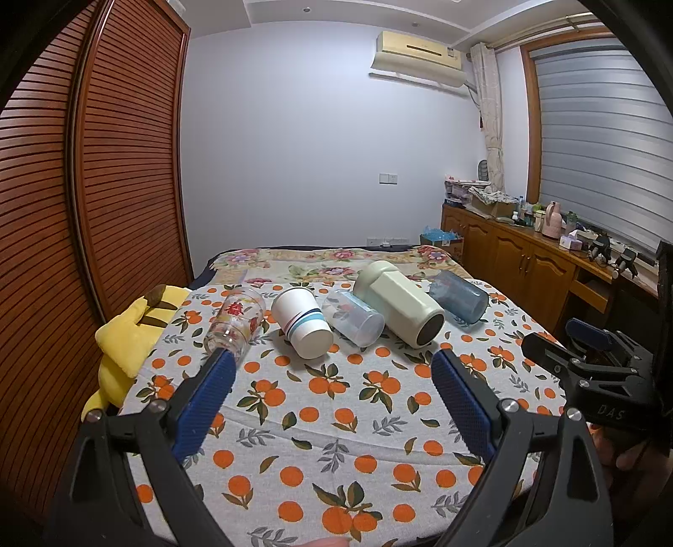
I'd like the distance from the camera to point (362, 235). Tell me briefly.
The distance from the camera to point (362, 235) is 239.3 centimetres.
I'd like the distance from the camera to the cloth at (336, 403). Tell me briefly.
The distance from the camera to the cloth at (336, 403) is 26.2 centimetres.
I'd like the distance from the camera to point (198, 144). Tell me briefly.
The distance from the camera to point (198, 144) is 181.2 centimetres.
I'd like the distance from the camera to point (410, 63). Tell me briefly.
The distance from the camera to point (410, 63) is 161.4 centimetres.
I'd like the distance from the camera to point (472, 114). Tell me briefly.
The distance from the camera to point (472, 114) is 197.3 centimetres.
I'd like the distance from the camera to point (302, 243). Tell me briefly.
The distance from the camera to point (302, 243) is 234.2 centimetres.
